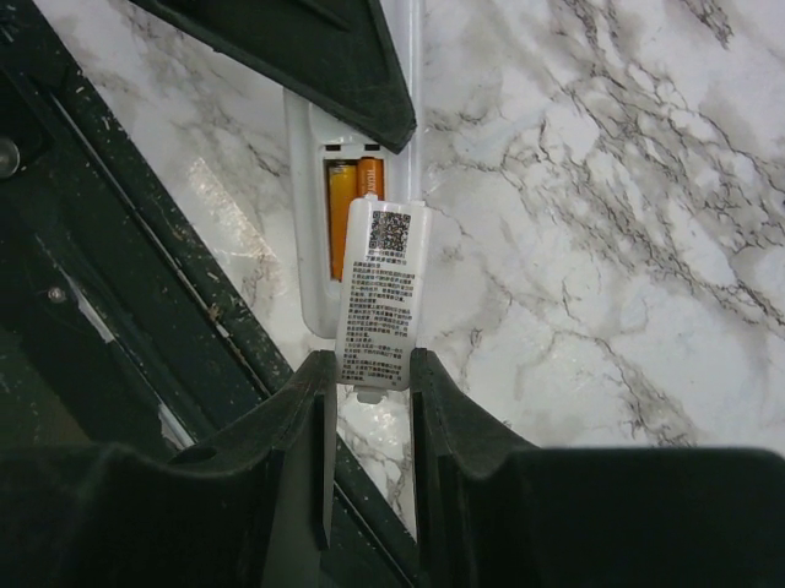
The depth at the white labelled battery cover is 14 cm.
At full length, the white labelled battery cover measures close to 5 cm.
For the white labelled battery cover, the width is 2 cm.
The depth of the orange battery near [341, 172] is 17 cm.
